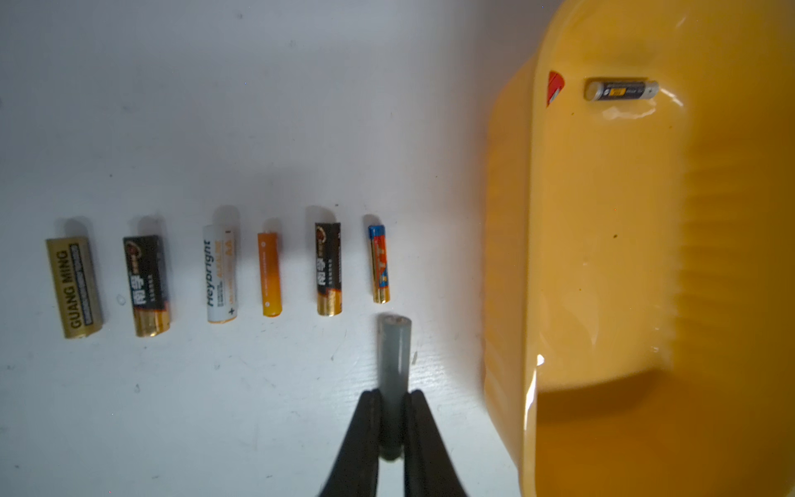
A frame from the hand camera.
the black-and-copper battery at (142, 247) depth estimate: 13.9 cm
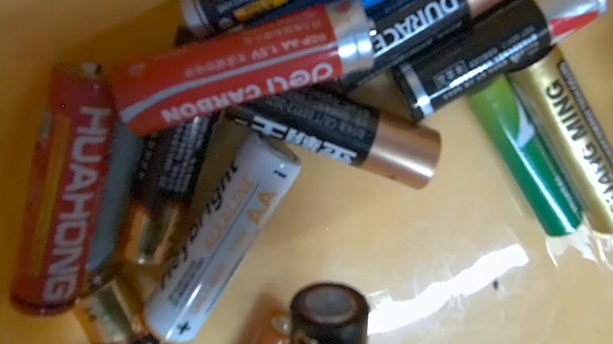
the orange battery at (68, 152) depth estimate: 9.4 cm
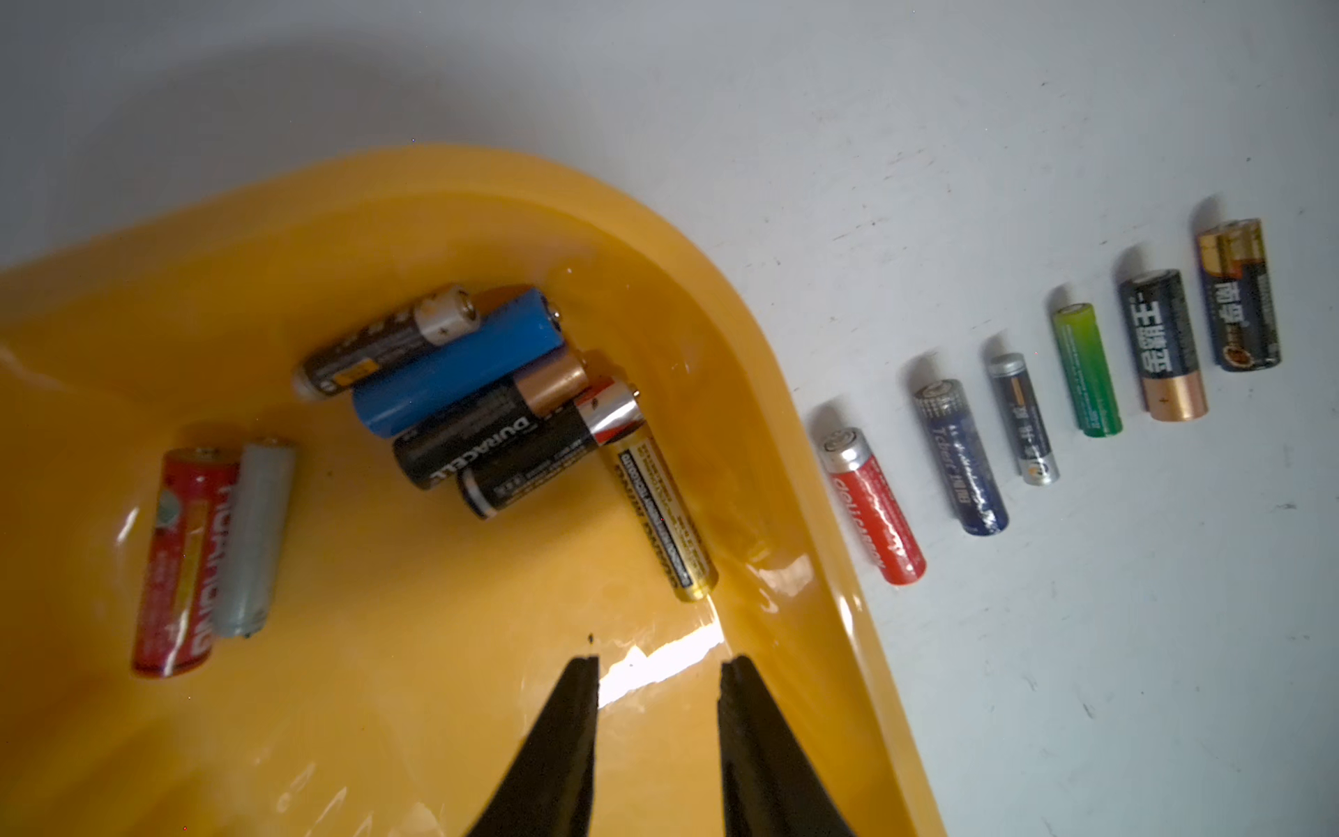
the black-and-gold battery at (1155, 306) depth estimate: 15.7 cm
